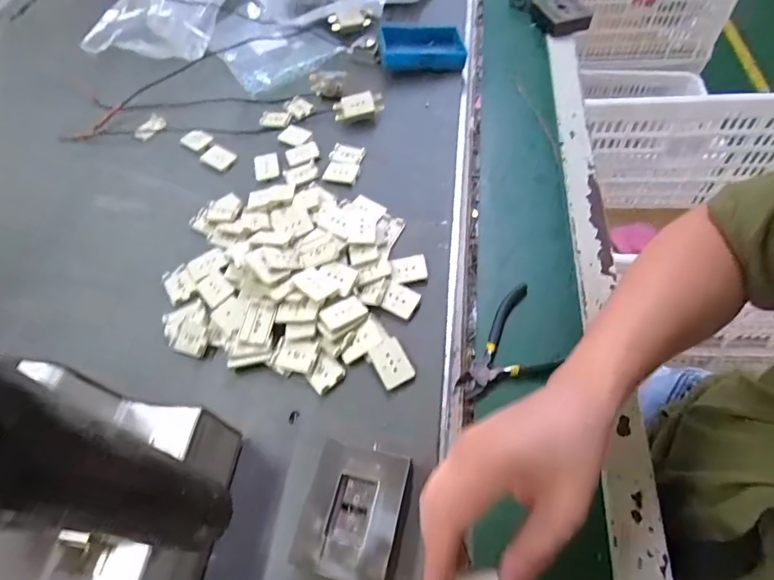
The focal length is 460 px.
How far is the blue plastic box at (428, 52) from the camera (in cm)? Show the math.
Endpoints: (378, 51), (467, 51)
Actual size: about 12.3 cm
Size in pixels = 467 - 378 = 89 px
Distance = focal length * actual size / size in pixels = 460 * 12.3 / 89 = 63.6 cm
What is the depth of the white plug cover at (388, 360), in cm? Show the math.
Endpoints: (377, 343), (404, 385)
Actual size: about 4.3 cm
Size in pixels = sqrt((404 - 377)^2 + (385 - 343)^2) = 50 px
Distance = focal length * actual size / size in pixels = 460 * 4.3 / 50 = 39.6 cm
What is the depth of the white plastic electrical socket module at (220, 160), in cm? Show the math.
Endpoints: (205, 150), (232, 166)
Actual size: about 3.8 cm
Size in pixels = sqrt((232 - 205)^2 + (166 - 150)^2) = 31 px
Distance = focal length * actual size / size in pixels = 460 * 3.8 / 31 = 56.4 cm
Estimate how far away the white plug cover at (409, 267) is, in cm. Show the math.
Endpoints: (391, 269), (427, 269)
Actual size: about 3.5 cm
Size in pixels = 427 - 391 = 36 px
Distance = focal length * actual size / size in pixels = 460 * 3.5 / 36 = 44.7 cm
